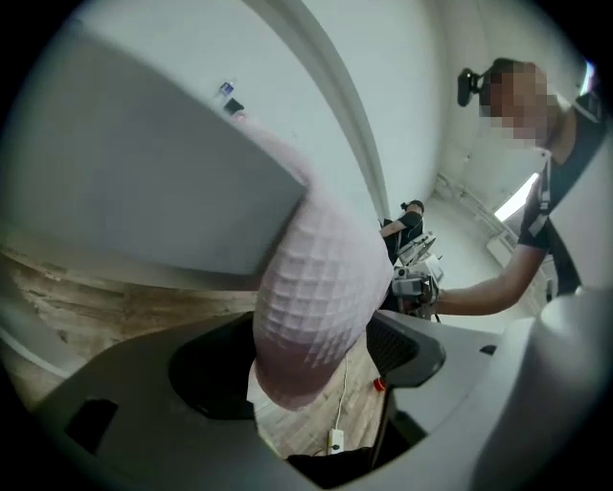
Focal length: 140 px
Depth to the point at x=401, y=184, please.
About 1780 mm.
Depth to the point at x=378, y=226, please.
About 2783 mm.
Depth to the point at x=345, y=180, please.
About 1406 mm.
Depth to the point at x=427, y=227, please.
About 2940 mm.
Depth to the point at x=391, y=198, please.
About 1877 mm.
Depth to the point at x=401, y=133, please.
About 1082 mm.
